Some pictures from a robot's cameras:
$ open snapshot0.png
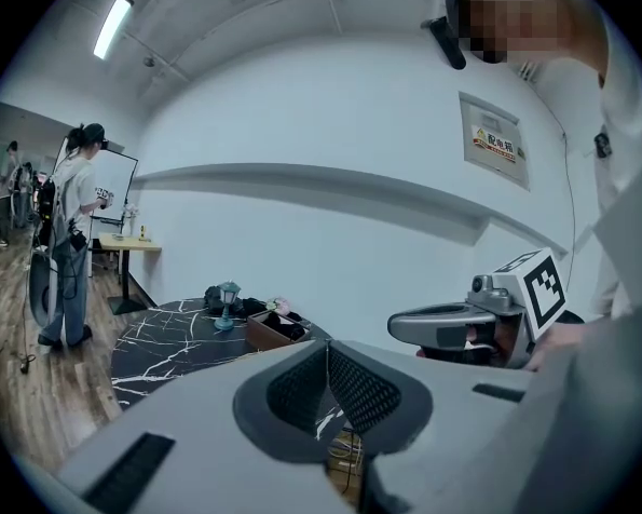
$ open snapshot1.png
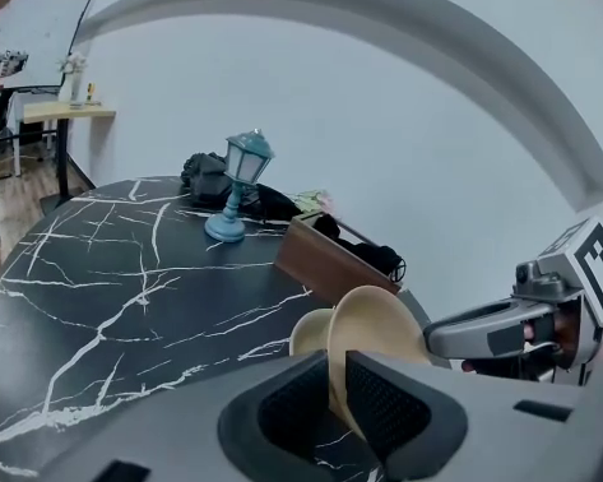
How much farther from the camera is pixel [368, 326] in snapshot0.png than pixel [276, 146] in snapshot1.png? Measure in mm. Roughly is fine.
127 mm.

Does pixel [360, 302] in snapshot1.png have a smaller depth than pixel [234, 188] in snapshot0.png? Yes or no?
Yes.

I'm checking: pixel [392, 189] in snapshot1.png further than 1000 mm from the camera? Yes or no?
No.

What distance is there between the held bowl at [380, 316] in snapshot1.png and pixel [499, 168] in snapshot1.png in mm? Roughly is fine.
701 mm.

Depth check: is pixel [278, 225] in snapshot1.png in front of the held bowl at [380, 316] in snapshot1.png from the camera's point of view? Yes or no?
No.

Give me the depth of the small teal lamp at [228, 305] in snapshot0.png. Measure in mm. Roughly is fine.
550 mm.

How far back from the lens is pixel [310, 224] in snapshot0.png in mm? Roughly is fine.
881 mm.

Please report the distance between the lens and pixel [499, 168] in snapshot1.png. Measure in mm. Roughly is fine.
417 mm.

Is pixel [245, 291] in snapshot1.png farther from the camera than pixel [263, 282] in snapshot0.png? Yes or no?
No.

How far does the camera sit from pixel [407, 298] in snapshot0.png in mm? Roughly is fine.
740 mm.

